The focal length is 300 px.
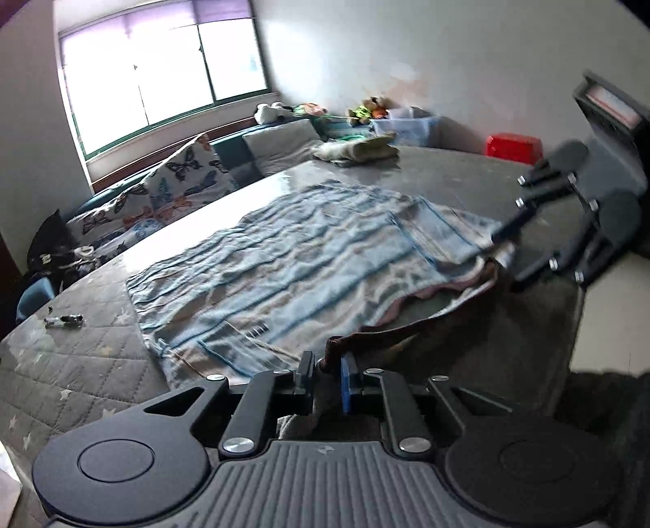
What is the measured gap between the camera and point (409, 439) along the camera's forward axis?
0.206 ft

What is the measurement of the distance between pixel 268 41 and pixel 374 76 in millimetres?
1428

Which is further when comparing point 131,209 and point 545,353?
point 131,209

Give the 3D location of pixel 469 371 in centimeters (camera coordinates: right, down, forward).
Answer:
(10.0, 6.1, 19.2)

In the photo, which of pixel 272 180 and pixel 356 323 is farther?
pixel 272 180

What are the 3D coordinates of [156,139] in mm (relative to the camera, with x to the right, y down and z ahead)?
(-1514, -1281, 2110)

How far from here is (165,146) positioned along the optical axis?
2.178 metres

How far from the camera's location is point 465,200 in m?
0.417

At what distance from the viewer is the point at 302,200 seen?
0.513 metres

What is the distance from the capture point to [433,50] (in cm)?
143.4

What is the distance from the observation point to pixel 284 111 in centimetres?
216.7

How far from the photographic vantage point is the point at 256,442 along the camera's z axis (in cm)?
6.2

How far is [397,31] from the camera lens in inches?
58.98

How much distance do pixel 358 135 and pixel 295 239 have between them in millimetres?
2002

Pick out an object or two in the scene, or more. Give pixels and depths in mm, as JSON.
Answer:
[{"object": "quilted table", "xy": [81, 365], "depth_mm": 261}, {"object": "striped shirt", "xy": [293, 264], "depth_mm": 352}]

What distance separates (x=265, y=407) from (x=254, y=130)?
2388 millimetres

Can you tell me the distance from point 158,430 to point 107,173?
108.92 inches

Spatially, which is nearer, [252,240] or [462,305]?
[462,305]
